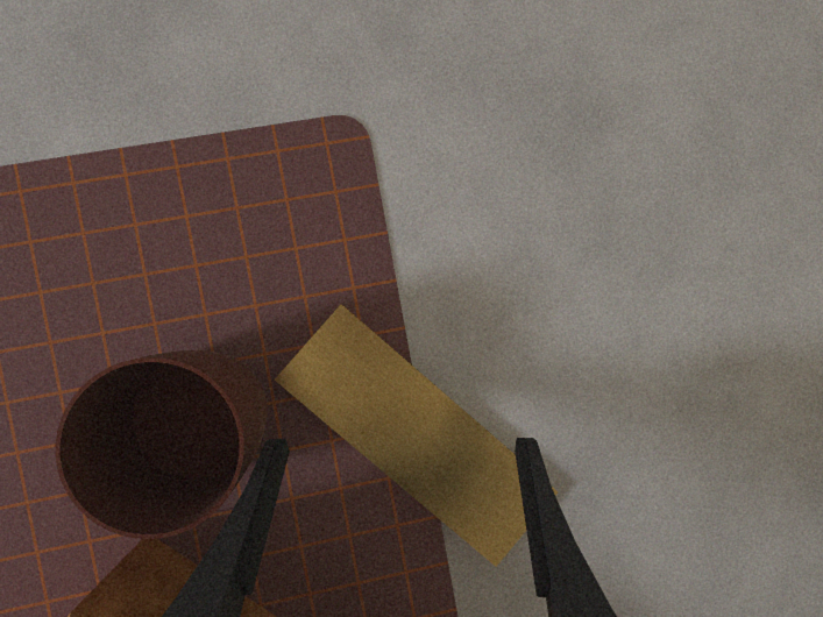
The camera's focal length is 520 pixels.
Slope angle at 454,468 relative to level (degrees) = 0
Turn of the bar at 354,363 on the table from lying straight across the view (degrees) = 41
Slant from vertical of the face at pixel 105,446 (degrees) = 3
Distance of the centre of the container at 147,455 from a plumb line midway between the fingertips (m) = 0.06
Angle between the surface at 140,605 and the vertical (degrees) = 0
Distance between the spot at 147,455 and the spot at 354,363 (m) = 0.06
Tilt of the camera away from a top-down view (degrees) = 4
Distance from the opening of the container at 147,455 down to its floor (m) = 0.03
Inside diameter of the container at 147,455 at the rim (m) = 0.04
